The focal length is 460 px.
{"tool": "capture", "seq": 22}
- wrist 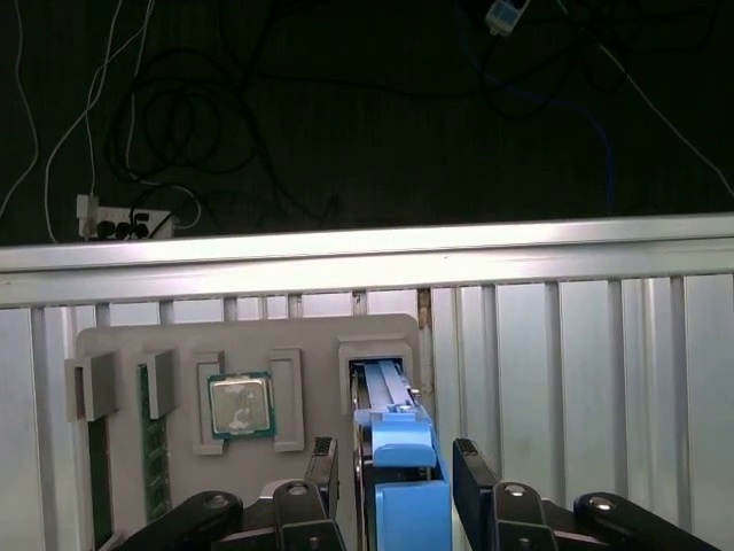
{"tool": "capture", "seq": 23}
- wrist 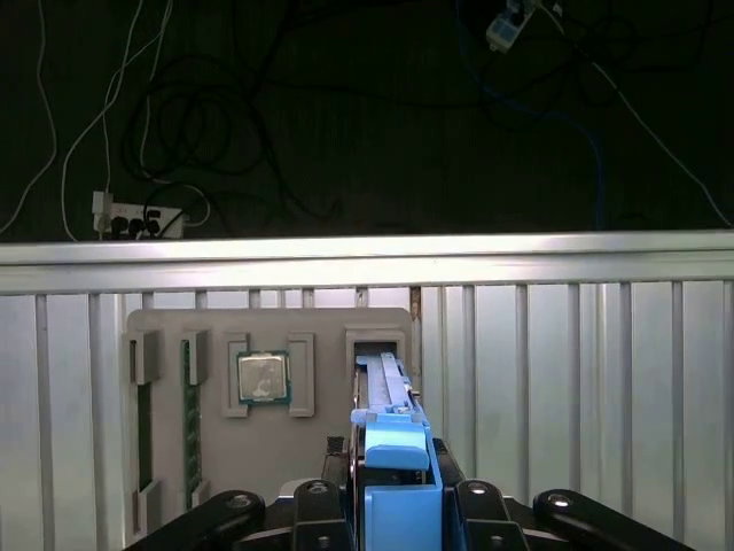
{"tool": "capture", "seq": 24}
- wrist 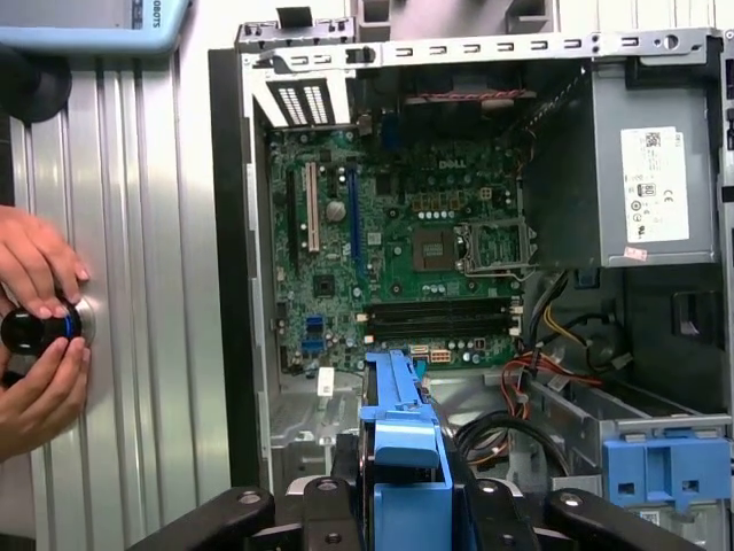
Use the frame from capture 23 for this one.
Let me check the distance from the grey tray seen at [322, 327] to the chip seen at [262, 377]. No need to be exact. Around 55 millimeters, point to point.
